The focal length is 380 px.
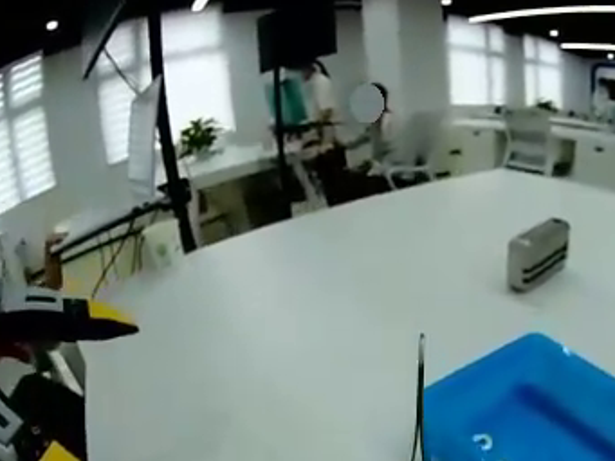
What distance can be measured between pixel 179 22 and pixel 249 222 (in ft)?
9.208

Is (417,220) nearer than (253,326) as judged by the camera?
No

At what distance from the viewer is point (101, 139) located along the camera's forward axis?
3804 mm

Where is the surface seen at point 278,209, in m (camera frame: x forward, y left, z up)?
(2.579, 0.198, 0.140)

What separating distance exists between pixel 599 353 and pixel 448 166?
342.3 cm

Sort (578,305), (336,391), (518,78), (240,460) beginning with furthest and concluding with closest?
(518,78)
(578,305)
(336,391)
(240,460)

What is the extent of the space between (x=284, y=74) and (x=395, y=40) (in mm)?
2480

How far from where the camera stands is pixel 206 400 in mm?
328

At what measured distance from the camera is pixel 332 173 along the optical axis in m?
2.589

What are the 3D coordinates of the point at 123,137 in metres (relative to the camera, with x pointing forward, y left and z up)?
(3.907, 2.137, 1.088)

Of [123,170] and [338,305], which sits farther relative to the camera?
[123,170]

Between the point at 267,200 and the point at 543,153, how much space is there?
2.051 meters

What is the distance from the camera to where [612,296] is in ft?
1.139

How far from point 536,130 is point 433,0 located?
7.721 feet

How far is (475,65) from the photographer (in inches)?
195.08

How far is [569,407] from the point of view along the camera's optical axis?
0.694 feet

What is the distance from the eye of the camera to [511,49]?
200.04 inches

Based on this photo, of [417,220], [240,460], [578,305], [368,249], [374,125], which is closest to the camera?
[240,460]

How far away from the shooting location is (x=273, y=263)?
2.016 ft

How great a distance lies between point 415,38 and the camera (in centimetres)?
379.1

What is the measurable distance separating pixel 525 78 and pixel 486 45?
90.9 centimetres

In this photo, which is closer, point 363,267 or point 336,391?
point 336,391

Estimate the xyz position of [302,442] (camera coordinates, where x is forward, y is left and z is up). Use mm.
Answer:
(261, 12, -159)
